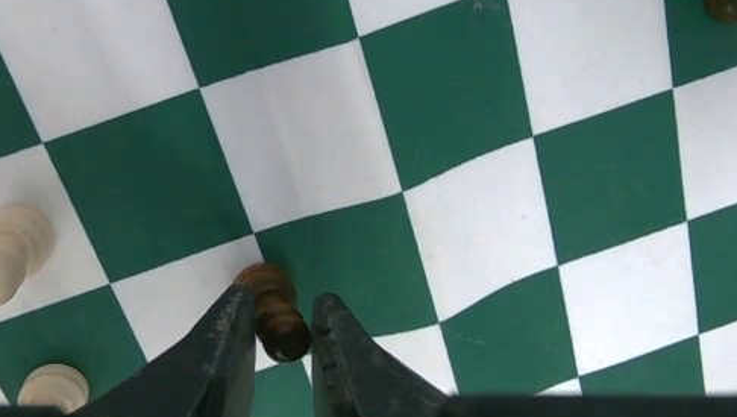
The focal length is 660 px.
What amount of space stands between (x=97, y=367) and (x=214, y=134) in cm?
6.7

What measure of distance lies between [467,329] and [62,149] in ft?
0.368

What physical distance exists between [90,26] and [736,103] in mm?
158

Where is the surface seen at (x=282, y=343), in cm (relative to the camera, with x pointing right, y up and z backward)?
(-1.8, -2.8, -13.6)

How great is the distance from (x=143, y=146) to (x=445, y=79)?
71 mm

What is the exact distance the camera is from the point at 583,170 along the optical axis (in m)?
0.173

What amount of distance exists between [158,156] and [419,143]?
6.1 cm

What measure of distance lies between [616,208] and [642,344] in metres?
0.045

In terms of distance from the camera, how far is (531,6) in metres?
0.156

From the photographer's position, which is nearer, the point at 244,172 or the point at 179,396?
the point at 179,396

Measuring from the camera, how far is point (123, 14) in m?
0.135

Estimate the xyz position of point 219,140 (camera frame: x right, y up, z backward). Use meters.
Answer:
(-0.035, 0.016, -0.148)

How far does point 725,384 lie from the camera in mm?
208

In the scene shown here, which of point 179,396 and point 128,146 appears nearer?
point 179,396

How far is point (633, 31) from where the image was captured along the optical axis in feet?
0.539

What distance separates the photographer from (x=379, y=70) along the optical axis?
15.2 centimetres

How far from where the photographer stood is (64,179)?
0.143 m

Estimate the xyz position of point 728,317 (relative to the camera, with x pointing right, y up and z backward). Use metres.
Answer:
(0.103, -0.032, -0.200)

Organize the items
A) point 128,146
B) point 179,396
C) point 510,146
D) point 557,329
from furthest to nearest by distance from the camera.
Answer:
point 557,329, point 510,146, point 128,146, point 179,396

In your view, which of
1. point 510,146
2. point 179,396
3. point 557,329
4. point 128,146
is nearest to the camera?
point 179,396

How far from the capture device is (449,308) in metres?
0.176

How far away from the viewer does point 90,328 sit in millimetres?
155

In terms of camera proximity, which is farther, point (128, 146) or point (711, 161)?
point (711, 161)
